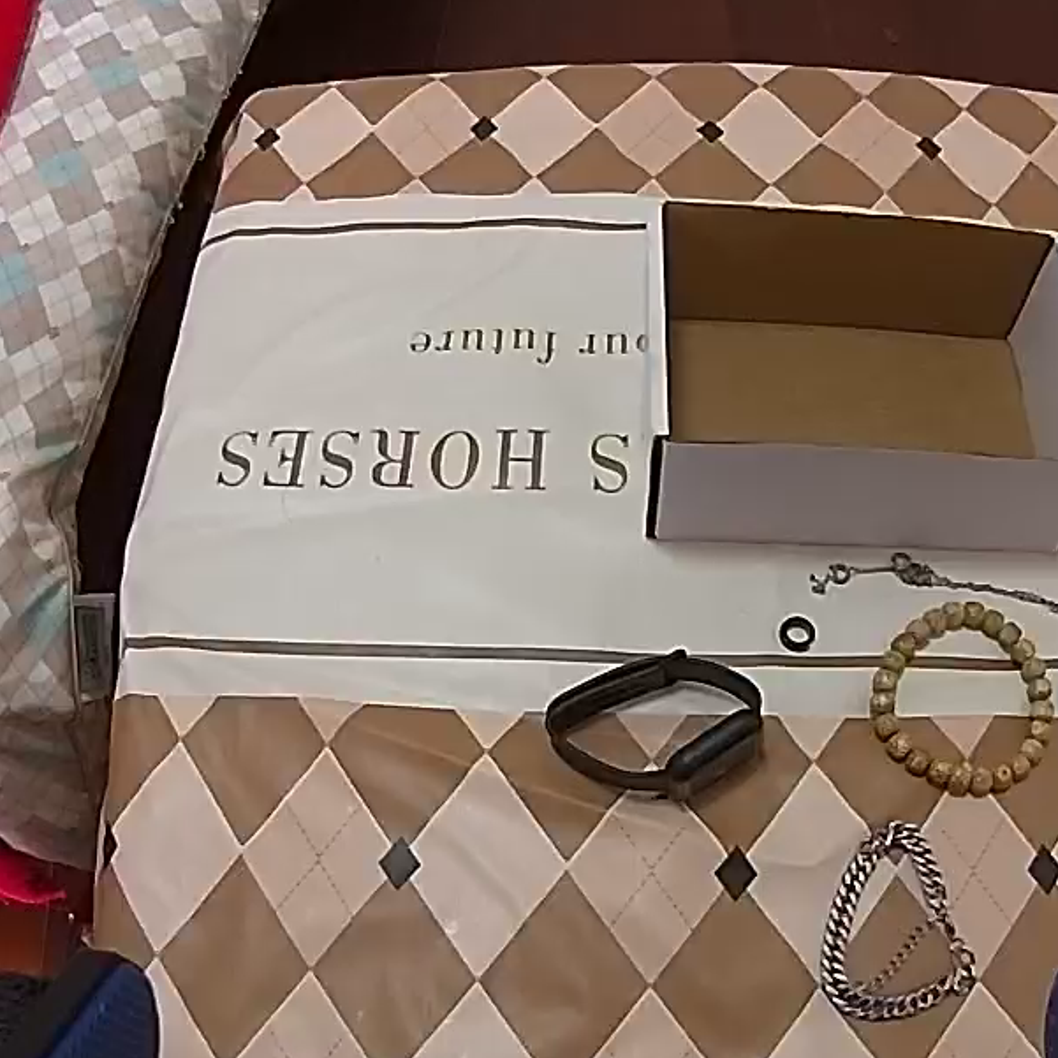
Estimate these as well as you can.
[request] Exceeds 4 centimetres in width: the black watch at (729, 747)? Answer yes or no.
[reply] yes
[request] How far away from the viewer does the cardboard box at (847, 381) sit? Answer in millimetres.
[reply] 461 millimetres
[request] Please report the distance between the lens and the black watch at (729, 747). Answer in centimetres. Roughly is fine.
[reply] 38 centimetres
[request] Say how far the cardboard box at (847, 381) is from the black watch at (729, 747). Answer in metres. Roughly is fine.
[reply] 0.18 metres
